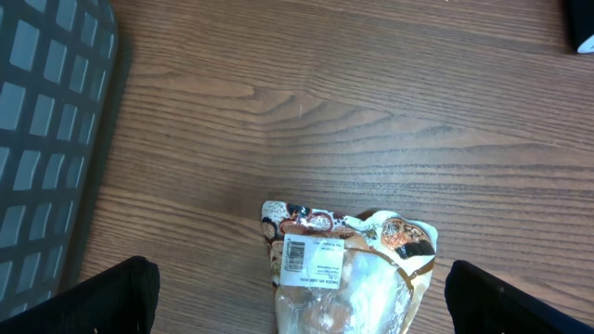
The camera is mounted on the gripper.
Express, in the camera's frame, the shift needed to bring the white label at x=312, y=254 to the location of the packet at x=351, y=263: left/right, up/down, forward/back. [millimeters] -> Right 33 mm, down 10 mm and forward 7 mm
For grasp planning: is the width of the white label more than 20 mm? Write 1 for yes and 0 for no. -> 1
